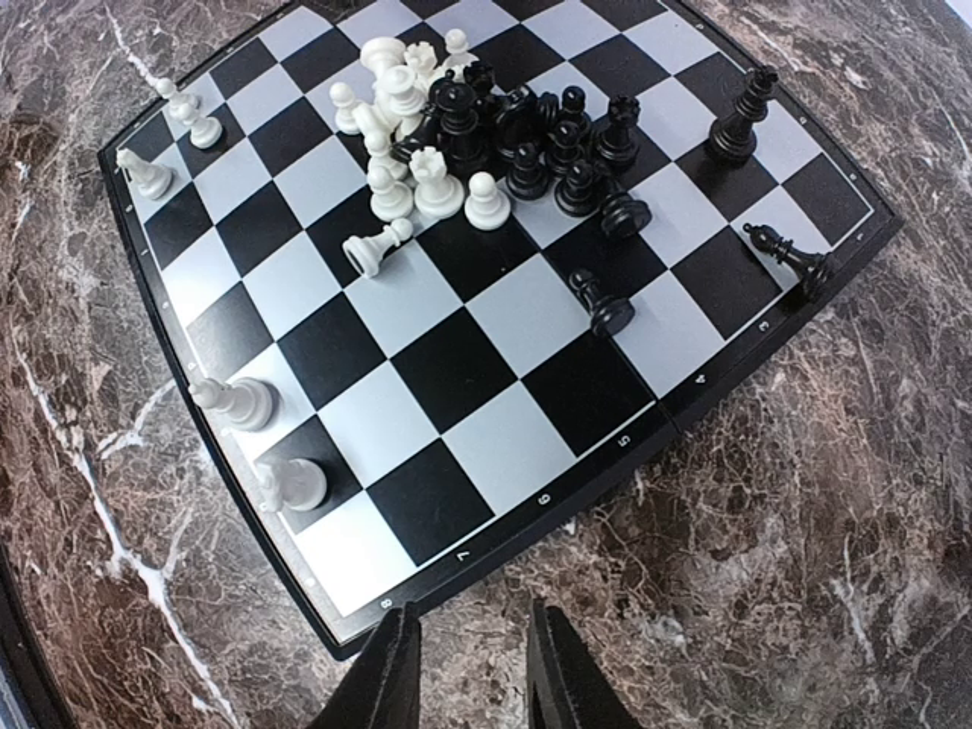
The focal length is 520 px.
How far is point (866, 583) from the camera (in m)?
0.15
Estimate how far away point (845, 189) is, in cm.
16.6
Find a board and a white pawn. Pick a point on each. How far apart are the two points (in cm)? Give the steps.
Board: pixel (463, 413), depth ~ 16.9 cm
White pawn: pixel (488, 204), depth ~ 16.9 cm
Difference in the image plane ~ 7.0 cm
Depth difference = 16.9 - 16.9 = 0.0 cm
Distance = sqrt(difference in the image plane**2 + depth difference**2) = sqrt(7.0**2 + 0.0**2) = 7.0 cm
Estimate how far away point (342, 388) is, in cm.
17.5
